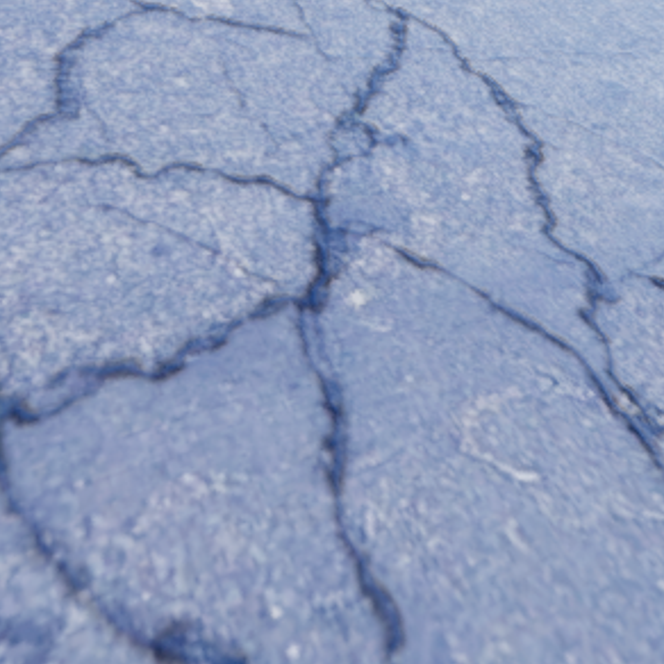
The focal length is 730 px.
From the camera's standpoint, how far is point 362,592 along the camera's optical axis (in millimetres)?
796

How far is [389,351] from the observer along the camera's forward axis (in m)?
0.99

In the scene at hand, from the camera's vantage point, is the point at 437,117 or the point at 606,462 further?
the point at 437,117

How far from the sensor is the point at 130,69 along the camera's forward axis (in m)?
1.32

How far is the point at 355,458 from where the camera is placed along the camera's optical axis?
885 millimetres

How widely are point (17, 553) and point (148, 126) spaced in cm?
71

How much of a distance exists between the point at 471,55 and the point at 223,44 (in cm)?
55

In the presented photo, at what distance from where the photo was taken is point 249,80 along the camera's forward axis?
135 cm

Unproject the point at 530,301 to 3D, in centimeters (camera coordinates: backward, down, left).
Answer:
(-108, -5, -30)

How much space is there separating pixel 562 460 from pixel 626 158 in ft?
2.36

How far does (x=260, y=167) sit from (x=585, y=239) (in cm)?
56

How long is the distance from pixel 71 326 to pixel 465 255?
1.87ft

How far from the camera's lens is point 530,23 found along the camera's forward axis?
1678mm

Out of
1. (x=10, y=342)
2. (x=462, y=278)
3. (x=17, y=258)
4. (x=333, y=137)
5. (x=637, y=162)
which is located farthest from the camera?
(x=637, y=162)

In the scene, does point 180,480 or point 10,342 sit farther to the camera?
point 10,342

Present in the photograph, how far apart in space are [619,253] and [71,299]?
838 mm

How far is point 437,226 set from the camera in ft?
3.79

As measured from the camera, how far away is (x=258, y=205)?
1.13 metres

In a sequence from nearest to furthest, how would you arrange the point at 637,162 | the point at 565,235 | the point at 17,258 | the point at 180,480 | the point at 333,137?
1. the point at 180,480
2. the point at 17,258
3. the point at 565,235
4. the point at 333,137
5. the point at 637,162

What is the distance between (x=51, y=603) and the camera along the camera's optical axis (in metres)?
0.76

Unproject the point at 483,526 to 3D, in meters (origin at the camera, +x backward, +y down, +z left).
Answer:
(-0.85, 0.21, -0.17)

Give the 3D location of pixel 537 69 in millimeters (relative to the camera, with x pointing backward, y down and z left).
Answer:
(-1533, -593, -465)

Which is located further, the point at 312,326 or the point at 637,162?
the point at 637,162
